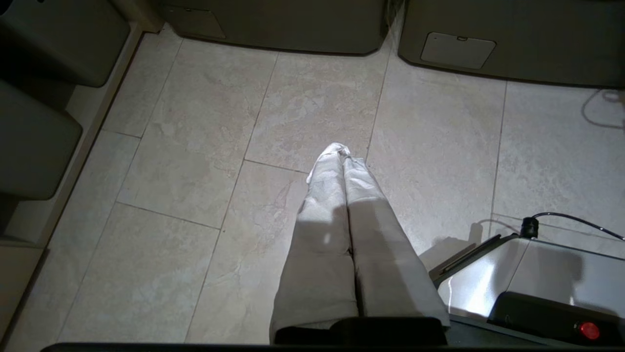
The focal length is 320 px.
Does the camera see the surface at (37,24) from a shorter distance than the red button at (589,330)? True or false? False.
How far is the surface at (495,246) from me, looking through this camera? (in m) Roughly 0.56 m.
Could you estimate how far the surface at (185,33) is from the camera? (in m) Roughly 1.03 m.
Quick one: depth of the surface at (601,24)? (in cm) Roughly 67 cm.
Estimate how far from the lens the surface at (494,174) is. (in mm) Roughly 840 mm.
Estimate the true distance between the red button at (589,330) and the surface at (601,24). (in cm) Roughly 62 cm.
